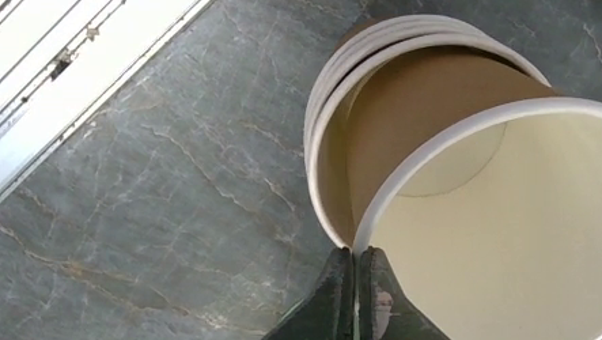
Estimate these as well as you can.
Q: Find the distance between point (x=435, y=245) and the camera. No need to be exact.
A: Looks like 20 centimetres.
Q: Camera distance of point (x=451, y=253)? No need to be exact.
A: 20 centimetres.
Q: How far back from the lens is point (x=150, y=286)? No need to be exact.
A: About 36 centimetres.
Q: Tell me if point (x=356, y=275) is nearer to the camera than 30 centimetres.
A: yep
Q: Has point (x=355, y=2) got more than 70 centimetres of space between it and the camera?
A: nope
